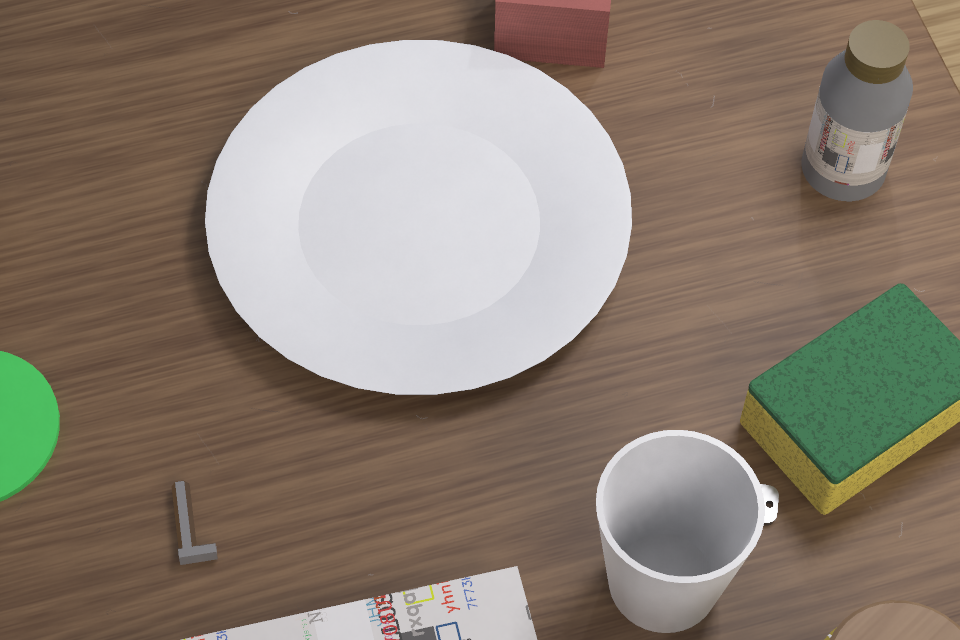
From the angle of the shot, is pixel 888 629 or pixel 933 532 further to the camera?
pixel 933 532

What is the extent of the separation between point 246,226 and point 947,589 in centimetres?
39.7

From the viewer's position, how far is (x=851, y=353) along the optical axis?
98.9 centimetres

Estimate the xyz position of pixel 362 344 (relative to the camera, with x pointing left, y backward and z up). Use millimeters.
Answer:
(59, -1022, -12)

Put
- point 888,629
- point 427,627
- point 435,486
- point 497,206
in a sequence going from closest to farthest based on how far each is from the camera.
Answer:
1. point 888,629
2. point 427,627
3. point 435,486
4. point 497,206

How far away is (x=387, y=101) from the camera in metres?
1.103

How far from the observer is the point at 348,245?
106.0 centimetres

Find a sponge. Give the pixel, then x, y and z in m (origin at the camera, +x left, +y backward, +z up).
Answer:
(857,398), at (-0.181, -0.976, -0.038)

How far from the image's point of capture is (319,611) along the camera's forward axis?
36.92 inches

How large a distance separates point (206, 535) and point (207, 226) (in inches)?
6.62

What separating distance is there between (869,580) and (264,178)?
0.374 m

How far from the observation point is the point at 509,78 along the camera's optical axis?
1104 mm

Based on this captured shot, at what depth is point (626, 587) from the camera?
91.6 cm

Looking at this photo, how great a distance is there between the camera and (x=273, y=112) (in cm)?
109.0

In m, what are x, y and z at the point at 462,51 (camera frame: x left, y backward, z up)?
(0.010, -1.111, 0.147)

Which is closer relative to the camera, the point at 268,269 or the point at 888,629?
the point at 888,629

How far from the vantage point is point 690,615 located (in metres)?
0.932

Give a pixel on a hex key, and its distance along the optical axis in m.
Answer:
[188,528], 0.973 m

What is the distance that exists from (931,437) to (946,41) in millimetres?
1056
